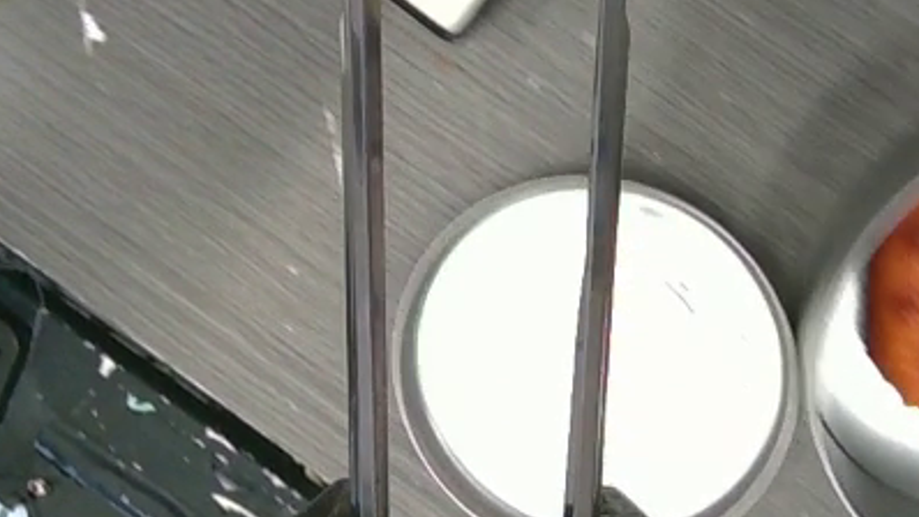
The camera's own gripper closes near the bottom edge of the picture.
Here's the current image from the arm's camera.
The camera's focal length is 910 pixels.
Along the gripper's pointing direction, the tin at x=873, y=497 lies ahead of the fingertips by 3.3 inches.
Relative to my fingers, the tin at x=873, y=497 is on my right.
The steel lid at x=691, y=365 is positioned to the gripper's right.
